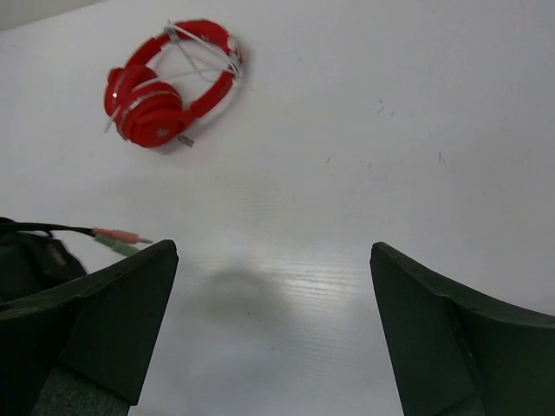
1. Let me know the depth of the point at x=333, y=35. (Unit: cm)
around 43.2 centimeters
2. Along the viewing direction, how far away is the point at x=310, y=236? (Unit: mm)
around 368 millimeters
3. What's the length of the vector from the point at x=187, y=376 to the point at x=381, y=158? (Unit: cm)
around 31.9 centimeters
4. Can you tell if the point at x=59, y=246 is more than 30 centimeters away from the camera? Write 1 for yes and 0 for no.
0
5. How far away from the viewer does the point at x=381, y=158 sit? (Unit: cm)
around 36.6 centimeters
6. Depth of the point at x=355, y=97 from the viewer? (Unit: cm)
around 39.7 centimeters
